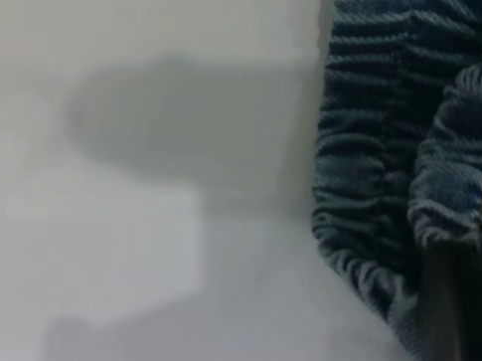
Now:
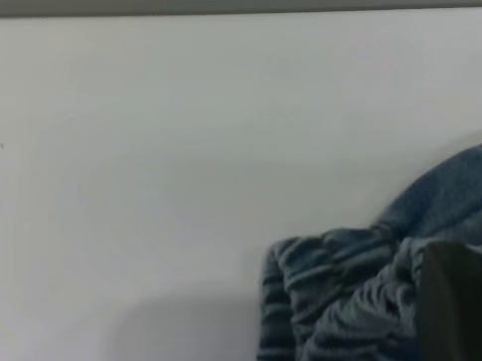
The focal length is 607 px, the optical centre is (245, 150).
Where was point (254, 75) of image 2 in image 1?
out of view
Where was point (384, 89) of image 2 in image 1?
out of view
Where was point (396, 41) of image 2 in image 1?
out of view
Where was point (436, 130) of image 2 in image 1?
out of view
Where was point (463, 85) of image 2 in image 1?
out of view
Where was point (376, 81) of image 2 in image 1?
out of view
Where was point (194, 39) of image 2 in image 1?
out of view
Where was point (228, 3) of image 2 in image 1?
out of view
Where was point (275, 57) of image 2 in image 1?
out of view
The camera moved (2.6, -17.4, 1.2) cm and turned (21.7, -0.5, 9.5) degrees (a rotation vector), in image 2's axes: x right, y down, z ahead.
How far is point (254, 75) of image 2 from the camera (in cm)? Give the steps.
Match in image 1: out of view, so can't triangulate
Estimated depth ≈ 27.0 cm
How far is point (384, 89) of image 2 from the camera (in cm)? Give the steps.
Match in image 1: out of view, so can't triangulate
Estimated depth ≈ 26.9 cm
